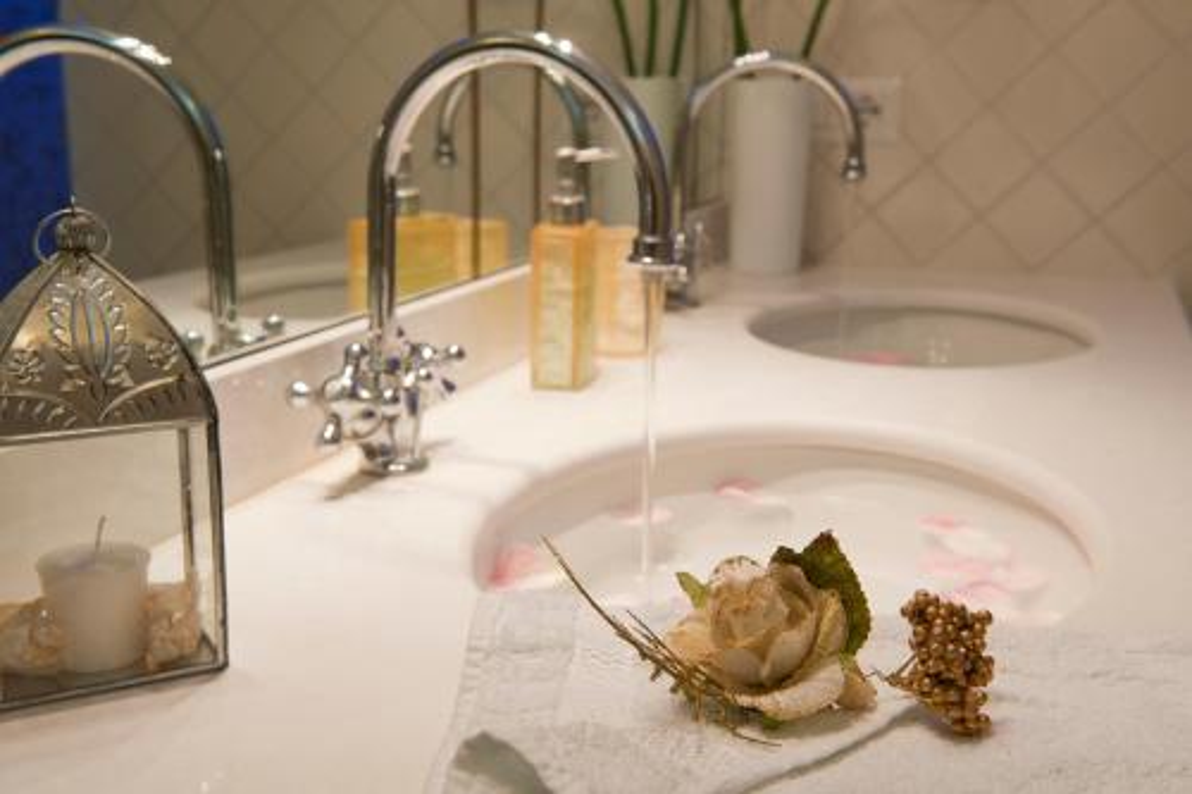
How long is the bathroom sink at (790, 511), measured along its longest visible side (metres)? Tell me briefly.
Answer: 0.43 meters or so.
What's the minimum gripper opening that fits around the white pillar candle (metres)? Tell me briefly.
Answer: roughly 0.05 meters
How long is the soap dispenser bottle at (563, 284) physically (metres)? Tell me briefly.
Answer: 0.18 meters, roughly.
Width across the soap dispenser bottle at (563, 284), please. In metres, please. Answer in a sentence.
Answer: It measures about 0.05 meters.
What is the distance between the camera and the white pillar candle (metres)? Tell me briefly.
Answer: Maybe 0.95 meters.
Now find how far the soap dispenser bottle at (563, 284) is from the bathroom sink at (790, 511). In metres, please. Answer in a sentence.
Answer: They're about 0.24 meters apart.
